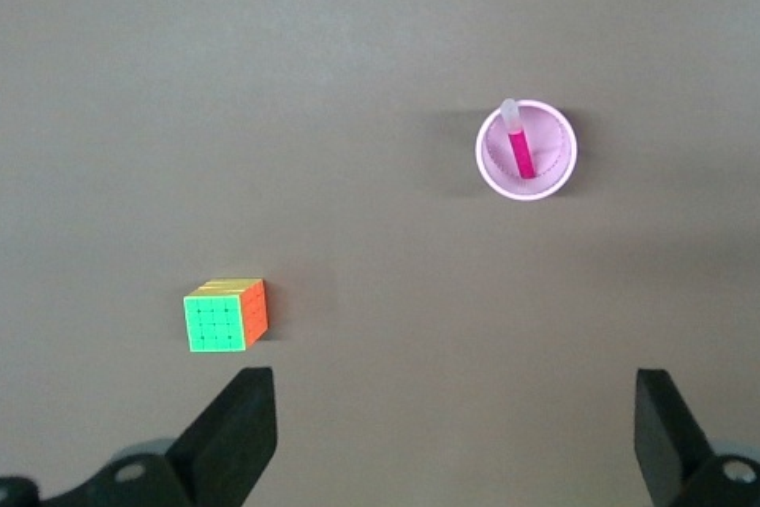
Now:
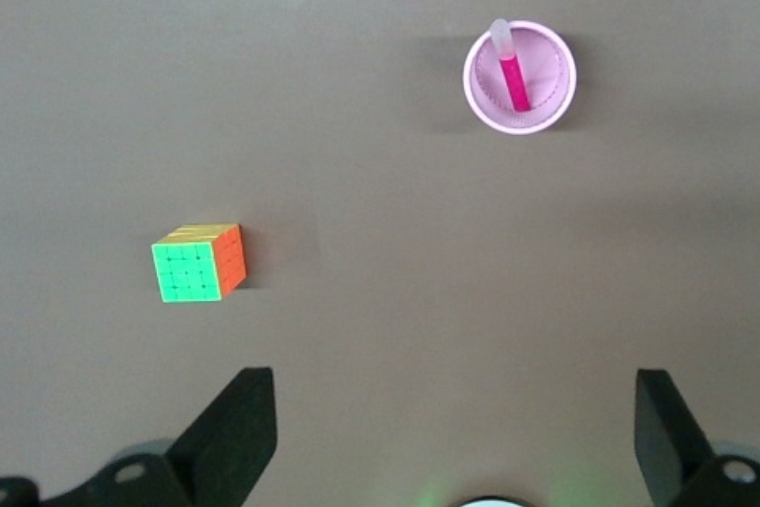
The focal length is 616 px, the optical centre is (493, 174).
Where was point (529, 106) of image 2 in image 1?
[534, 174]
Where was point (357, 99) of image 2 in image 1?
[377, 165]
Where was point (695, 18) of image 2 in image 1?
[684, 96]
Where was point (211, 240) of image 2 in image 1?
[238, 293]
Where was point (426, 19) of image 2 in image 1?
[442, 95]
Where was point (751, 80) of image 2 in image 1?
[736, 151]
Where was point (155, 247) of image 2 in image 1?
[187, 300]
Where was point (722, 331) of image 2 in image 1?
[716, 386]
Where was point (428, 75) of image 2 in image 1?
[442, 144]
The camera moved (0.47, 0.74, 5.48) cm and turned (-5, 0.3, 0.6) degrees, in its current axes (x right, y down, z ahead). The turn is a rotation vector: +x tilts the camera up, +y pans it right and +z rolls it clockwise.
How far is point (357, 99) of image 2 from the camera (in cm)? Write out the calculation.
In image 1: (377, 165)
Lens distortion: small
With the camera's turn undone = (377, 165) rotated by (5, -0.3, -0.6) degrees = (373, 112)
Shift in x = 373 - 357 = 16 px
Pixels from centre = 373 - 493 = -120 px
Depth = (focal length × move right - pixels from centre × move ahead) / shift = (616 × 0.47 - (-120) × 5.48) / 16 = (289.52 - (-657.6)) / 16 = 947.12 / 16 = 59.2 cm
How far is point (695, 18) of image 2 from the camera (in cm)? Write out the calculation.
In image 1: (684, 96)
Lens distortion: small
With the camera's turn undone = (684, 96) rotated by (5, -0.3, -0.6) degrees = (682, 39)
Shift in y = 39 - 18 = 21 px
Pixels from centre = 39 - 174 = -135 px
Depth = (focal length × move down - pixels from centre × move ahead) / shift = (616 × 0.74 - (-135) × 5.48) / 21 = (455.84 - (-739.8)) / 21 = 1195.64 / 21 = 56.9 cm
